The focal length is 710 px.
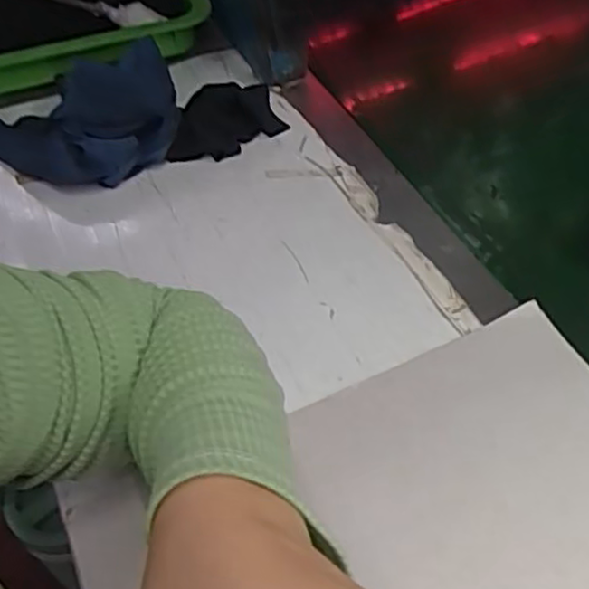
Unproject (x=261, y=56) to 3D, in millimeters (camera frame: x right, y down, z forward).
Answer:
(-29, -214, 646)

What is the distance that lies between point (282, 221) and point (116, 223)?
0.413 feet

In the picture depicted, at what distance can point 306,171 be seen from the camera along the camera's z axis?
561 millimetres

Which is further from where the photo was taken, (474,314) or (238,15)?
(238,15)

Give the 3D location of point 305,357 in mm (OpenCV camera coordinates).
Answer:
(7, 40, 447)

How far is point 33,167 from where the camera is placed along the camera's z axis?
1.860 feet

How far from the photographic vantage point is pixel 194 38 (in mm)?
696

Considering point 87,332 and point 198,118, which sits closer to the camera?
point 87,332

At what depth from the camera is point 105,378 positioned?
1.009 ft

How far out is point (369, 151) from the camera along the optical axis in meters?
0.585

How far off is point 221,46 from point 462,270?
0.355 meters

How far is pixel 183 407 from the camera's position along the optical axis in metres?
0.260

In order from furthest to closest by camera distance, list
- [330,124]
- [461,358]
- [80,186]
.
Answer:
1. [330,124]
2. [80,186]
3. [461,358]

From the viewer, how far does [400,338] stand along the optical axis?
0.451 metres

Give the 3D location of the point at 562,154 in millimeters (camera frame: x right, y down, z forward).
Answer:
(310, -163, 812)

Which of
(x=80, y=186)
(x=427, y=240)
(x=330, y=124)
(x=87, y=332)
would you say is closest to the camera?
(x=87, y=332)

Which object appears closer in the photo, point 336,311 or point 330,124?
point 336,311

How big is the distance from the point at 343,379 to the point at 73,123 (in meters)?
0.297

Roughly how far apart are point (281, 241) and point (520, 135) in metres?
0.421

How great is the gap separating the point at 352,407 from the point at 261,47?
368 mm

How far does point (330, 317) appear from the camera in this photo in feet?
1.541

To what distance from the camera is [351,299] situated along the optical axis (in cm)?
47.5

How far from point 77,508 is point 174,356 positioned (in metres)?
0.137
